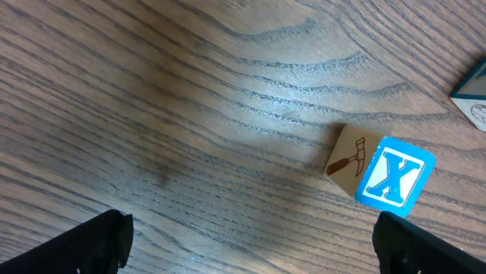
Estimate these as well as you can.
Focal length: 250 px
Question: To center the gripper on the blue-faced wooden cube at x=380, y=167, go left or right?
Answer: right

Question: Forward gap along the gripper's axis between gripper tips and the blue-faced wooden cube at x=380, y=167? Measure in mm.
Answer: about 18 millimetres

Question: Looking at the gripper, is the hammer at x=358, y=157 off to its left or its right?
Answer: right

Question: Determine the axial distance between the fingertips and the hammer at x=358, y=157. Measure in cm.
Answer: about 2.5 centimetres

